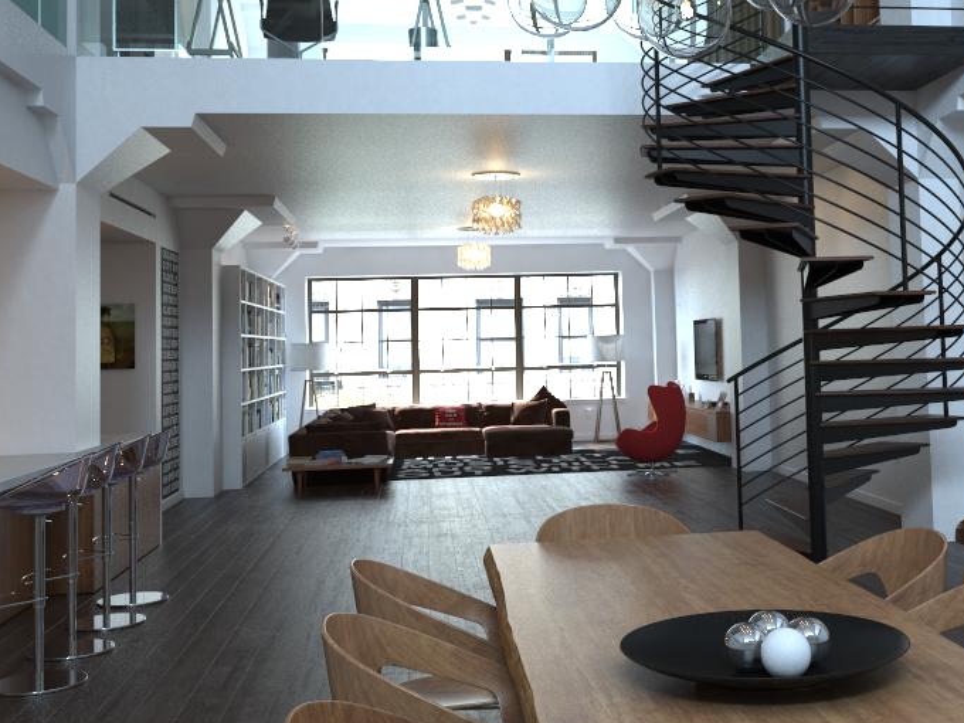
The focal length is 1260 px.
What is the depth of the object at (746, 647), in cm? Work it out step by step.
Edges: (744, 622), (744, 672)
Physical size ≈ 10.2 cm
Size in pixels = 672 - 622 = 50 px
Depth = focal length × physical size / size in pixels = 1260 × 10.2 / 50 = 257.0 cm
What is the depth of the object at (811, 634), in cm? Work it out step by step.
Edges: (799, 615), (824, 659)
Physical size ≈ 10.2 cm
Size in pixels = √((824 - 799)² + (659 - 615)²) = 51 px
Depth = focal length × physical size / size in pixels = 1260 × 10.2 / 51 = 252.0 cm
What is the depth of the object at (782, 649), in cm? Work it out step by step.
Edges: (785, 627), (785, 678)
Physical size ≈ 10.2 cm
Size in pixels = 678 - 627 = 51 px
Depth = focal length × physical size / size in pixels = 1260 × 10.2 / 51 = 252.0 cm
